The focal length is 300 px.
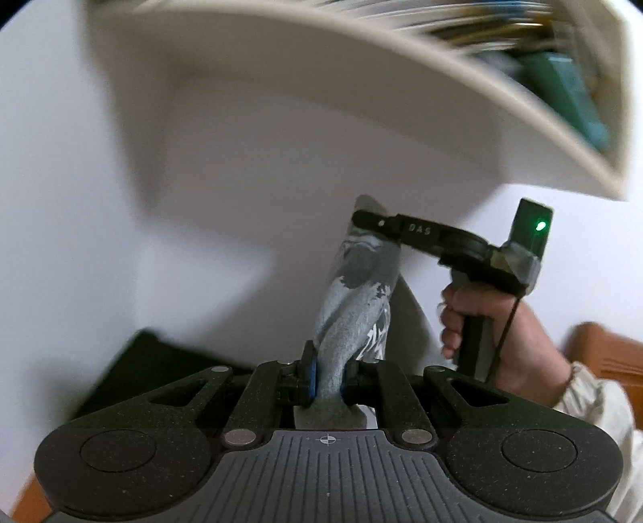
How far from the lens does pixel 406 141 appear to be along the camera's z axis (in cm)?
32.6

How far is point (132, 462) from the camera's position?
0.140ft

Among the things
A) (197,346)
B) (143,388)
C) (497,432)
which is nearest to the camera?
(497,432)

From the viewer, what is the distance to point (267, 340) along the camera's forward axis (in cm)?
41.7

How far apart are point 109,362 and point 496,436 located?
43.2 centimetres

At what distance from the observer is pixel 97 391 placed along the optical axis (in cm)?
28.3

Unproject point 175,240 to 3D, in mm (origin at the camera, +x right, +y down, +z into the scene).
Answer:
(-197, -40, 350)

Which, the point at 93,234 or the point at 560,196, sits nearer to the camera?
the point at 93,234

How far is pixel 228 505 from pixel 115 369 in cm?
41.8

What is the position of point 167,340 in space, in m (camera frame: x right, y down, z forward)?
(-0.255, 0.108, 0.417)

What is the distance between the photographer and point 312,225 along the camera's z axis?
351mm

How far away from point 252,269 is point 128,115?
0.240m

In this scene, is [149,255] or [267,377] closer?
[267,377]

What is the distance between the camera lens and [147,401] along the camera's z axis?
6.5 cm

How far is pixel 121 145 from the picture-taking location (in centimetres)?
23.3

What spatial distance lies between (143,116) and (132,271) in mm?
199

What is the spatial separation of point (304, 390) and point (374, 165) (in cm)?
29.9

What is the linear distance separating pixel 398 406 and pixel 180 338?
1.395ft

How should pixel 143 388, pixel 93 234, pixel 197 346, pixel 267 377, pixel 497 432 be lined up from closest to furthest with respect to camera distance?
1. pixel 497 432
2. pixel 267 377
3. pixel 93 234
4. pixel 143 388
5. pixel 197 346

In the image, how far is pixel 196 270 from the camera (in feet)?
1.205

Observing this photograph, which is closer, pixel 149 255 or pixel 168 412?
pixel 168 412

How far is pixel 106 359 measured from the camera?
0.995 feet

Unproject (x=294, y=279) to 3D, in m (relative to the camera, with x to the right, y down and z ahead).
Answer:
(-0.043, 0.009, 0.375)
